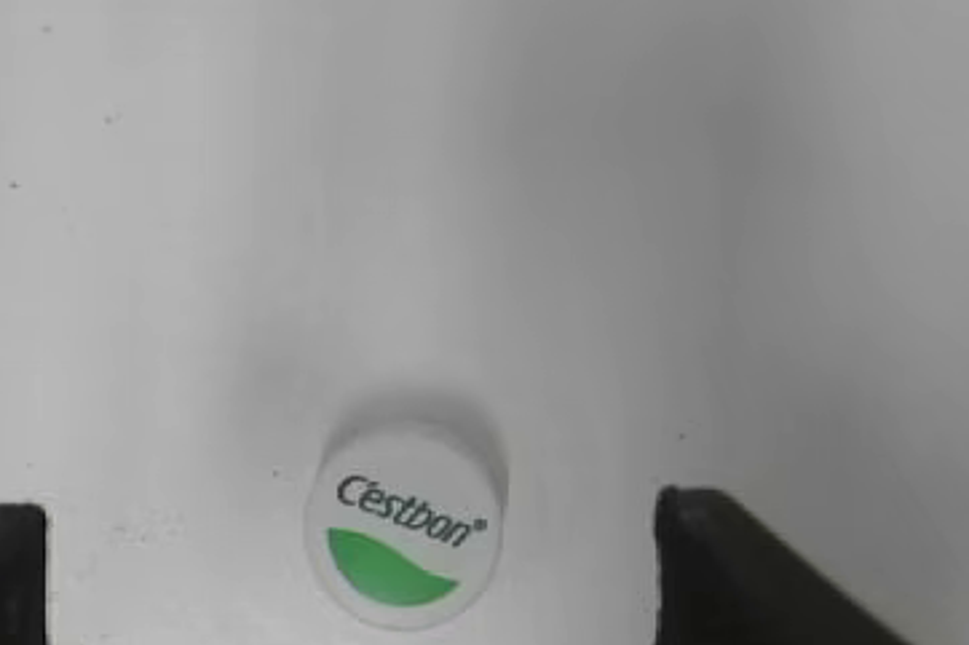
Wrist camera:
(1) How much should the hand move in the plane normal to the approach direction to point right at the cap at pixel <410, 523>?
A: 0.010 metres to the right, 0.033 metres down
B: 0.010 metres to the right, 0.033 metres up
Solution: A
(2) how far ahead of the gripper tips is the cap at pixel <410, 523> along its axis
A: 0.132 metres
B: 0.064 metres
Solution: B
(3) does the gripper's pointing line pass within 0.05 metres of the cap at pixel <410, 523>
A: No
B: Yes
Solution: B
